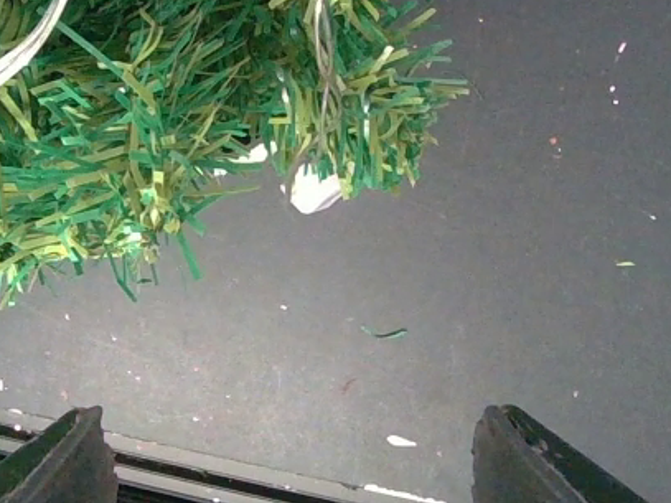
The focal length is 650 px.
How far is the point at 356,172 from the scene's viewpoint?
0.17 m

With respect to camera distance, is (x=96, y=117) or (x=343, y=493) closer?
(x=96, y=117)

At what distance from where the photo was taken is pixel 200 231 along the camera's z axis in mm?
353

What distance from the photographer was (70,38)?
0.421ft

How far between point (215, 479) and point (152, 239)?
0.947 ft

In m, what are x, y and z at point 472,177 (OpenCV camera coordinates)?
(0.071, -0.039, 0.343)

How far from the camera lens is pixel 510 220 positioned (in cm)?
34.4

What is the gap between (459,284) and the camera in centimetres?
35.0

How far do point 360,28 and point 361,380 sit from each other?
248 mm

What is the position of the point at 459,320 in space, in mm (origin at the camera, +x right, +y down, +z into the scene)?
(65, 36, 352)

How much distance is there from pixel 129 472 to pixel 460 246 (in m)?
0.24

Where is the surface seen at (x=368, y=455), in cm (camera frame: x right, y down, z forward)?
(1.7, 11.2, 36.4)

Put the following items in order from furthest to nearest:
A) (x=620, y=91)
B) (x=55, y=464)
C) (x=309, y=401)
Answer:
(x=309, y=401) → (x=620, y=91) → (x=55, y=464)

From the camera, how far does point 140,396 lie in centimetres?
37.3

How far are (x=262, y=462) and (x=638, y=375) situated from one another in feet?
0.67

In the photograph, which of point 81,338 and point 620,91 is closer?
point 620,91

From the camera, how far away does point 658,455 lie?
35.0 centimetres

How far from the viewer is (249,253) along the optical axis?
35.8 cm

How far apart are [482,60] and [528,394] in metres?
0.18

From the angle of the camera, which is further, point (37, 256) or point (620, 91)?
point (620, 91)

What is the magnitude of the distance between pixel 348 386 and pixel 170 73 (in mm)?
260

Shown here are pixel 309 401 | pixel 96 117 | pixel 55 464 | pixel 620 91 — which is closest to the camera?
pixel 55 464

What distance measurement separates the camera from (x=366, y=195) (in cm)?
34.9
